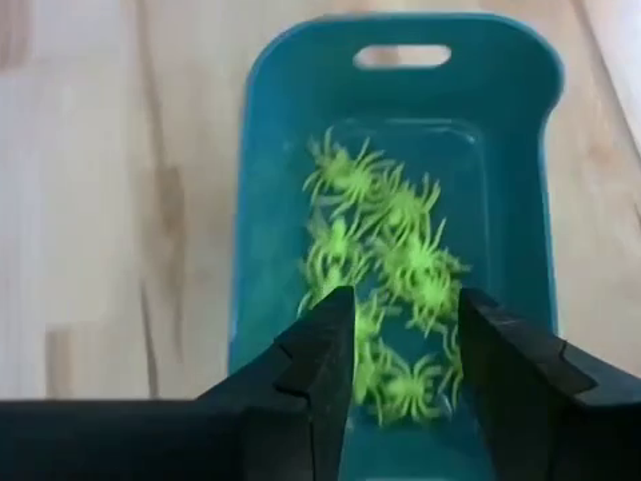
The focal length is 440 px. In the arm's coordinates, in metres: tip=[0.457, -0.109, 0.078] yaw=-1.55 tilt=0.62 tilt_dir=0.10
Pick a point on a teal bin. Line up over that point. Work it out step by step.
Teal bin: at (452, 115)
Spot straight below the gripper: (410, 330)
Error right in the image ≈ 0.020 m
Error up in the image ≈ 0.090 m
Image right, in the arm's axes = (cos(yaw), sin(yaw)) = (cos(-1.55), sin(-1.55)) = (0.021, -1.000)
Image up, in the arm's axes = (-sin(yaw), cos(yaw)) = (1.000, 0.021)
Move = error right × image right + error up × image up = 0.020 × (0.021, -1.000) + 0.090 × (1.000, 0.021) = (0.090, -0.018) m
Target = tip + move = (0.457, -0.109) + (0.090, -0.018) = (0.547, -0.127) m
Length of the move = √(0.090² + (-0.018)²) = 0.092 m
Already lined up (within 0.02 m)? 0.092 ≥ 0.02, so no
